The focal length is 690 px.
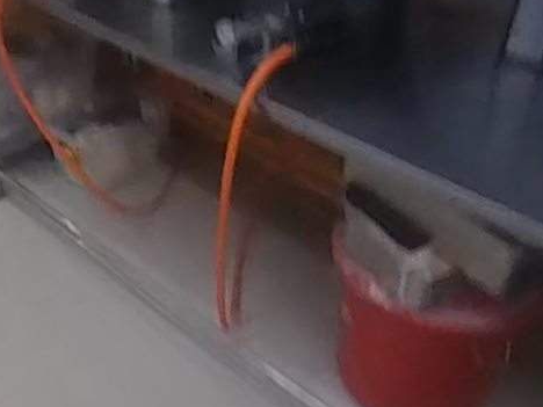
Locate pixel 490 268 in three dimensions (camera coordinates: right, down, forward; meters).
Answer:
(0.401, 0.119, 1.290)

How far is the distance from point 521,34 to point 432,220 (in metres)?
0.610

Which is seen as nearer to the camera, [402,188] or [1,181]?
[402,188]

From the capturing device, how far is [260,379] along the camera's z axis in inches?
72.21

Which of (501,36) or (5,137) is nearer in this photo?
(501,36)

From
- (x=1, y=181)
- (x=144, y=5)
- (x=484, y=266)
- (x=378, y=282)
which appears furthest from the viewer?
(x=1, y=181)

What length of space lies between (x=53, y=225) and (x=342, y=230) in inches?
50.30

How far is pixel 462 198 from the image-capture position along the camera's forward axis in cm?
125.5

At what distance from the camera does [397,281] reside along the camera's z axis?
152.3 centimetres

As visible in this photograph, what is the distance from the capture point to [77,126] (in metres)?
2.574

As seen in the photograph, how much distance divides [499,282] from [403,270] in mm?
248

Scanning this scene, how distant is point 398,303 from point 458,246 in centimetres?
28.6

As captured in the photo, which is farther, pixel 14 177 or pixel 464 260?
pixel 14 177

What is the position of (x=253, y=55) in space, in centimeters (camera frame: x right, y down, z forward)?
(-3.7, -30.8, 143.0)

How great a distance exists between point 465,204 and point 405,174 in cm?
15.0

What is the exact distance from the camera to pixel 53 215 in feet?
8.194

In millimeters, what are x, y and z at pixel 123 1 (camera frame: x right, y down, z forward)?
(-388, -530, 1796)

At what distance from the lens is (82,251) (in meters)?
2.414

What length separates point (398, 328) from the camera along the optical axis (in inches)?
64.25

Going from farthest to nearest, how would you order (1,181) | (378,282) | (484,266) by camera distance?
1. (1,181)
2. (378,282)
3. (484,266)

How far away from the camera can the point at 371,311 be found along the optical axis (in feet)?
5.500

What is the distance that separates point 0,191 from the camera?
7.925 ft

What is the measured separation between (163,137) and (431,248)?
138.9 centimetres
